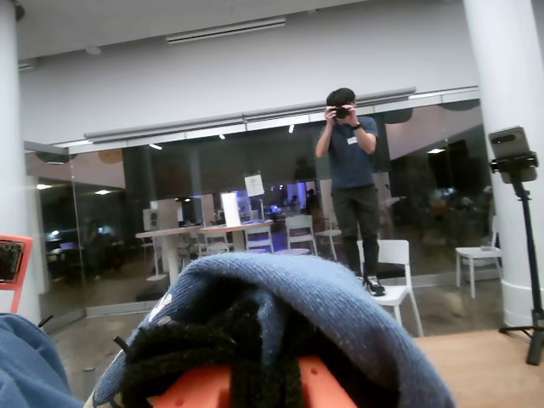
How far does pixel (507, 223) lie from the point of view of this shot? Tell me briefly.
The camera's distance to pixel (507, 223) comes out to 241 centimeters.
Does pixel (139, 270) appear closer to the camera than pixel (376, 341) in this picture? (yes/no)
No.
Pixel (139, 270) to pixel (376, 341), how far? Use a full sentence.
Taking depth into account, pixel (139, 270) and pixel (376, 341) are 408 centimeters apart.
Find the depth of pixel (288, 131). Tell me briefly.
Pixel (288, 131) is at a depth of 372 centimeters.
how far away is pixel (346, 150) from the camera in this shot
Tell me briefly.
The range from the camera to pixel (346, 150) is 231 centimeters.
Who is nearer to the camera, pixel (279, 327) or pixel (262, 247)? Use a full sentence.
For pixel (279, 327) versus pixel (262, 247), closer to the camera is pixel (279, 327).
